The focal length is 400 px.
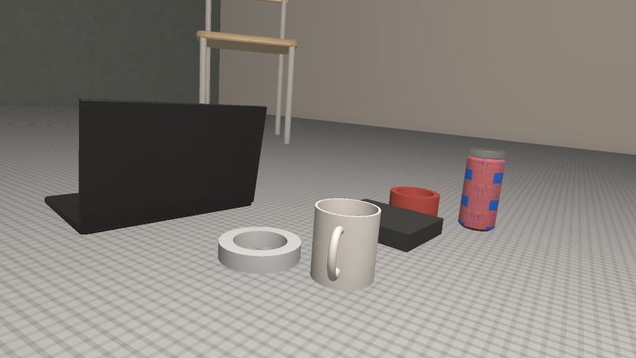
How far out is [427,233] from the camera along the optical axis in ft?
2.206

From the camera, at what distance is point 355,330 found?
405 millimetres

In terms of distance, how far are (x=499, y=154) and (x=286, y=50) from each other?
1438mm

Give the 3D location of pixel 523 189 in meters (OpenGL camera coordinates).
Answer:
(0.610, -0.031, -1.191)

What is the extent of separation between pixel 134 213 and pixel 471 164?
0.594 meters

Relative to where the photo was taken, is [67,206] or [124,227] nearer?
[124,227]

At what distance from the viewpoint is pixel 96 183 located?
1.925 ft

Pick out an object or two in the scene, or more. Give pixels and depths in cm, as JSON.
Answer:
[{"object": "jar", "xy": [482, 188], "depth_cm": 73.7}, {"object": "mug", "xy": [350, 245], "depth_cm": 47.5}, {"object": "laptop", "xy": [161, 162], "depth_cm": 64.6}]

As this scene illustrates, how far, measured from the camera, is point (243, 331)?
1.277 feet

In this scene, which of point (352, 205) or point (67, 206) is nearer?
point (352, 205)

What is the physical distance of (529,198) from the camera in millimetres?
1070

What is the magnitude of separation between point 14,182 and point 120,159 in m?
0.448

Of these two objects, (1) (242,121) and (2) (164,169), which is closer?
(2) (164,169)

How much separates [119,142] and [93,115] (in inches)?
2.10

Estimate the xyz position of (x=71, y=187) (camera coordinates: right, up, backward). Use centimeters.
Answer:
(-52.2, -1.9, -85.3)

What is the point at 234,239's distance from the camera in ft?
1.872

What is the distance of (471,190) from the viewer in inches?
29.46

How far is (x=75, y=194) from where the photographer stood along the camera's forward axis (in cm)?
76.5
